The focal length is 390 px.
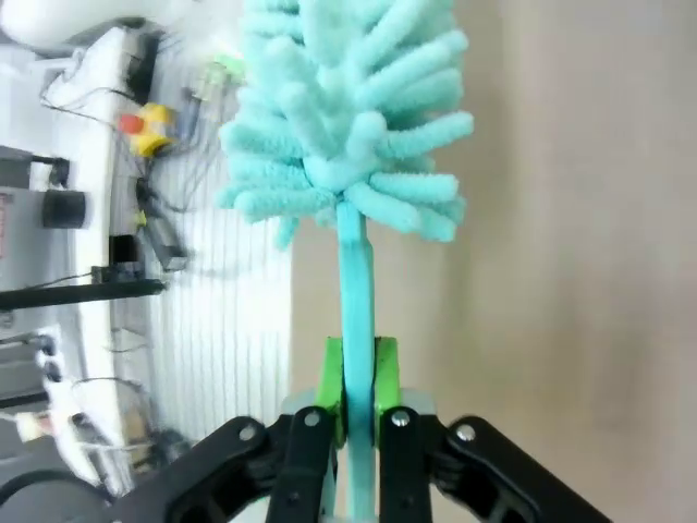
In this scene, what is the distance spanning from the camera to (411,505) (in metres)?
0.072

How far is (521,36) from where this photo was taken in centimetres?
24.1

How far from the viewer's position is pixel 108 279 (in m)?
0.657

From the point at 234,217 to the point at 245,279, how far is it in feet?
0.326

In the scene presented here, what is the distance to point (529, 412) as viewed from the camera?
25.6cm

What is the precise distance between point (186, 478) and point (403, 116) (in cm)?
11.0

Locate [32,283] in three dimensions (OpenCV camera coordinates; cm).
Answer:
(-77.0, 3.6, 73.7)

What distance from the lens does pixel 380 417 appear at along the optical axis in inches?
4.07

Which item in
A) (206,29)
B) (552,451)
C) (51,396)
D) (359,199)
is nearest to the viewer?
(359,199)

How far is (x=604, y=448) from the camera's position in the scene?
22.4 cm

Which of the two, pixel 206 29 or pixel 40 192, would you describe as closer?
pixel 206 29

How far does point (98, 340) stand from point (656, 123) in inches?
35.55

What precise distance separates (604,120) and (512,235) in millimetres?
110

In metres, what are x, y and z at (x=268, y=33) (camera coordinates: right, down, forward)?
(-0.024, -0.072, 0.103)

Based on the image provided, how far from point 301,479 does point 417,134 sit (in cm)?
9.1

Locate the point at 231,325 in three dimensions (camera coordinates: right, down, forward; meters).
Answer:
(-0.189, 0.091, 0.614)

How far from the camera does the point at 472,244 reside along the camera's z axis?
0.906ft

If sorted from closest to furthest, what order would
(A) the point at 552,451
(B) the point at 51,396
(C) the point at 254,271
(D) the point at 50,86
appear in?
(A) the point at 552,451, (C) the point at 254,271, (D) the point at 50,86, (B) the point at 51,396

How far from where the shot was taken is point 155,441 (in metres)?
0.749

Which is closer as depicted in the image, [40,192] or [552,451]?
[552,451]

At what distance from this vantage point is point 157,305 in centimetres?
72.1

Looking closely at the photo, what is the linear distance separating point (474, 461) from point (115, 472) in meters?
0.978

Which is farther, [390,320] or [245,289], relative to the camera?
[245,289]
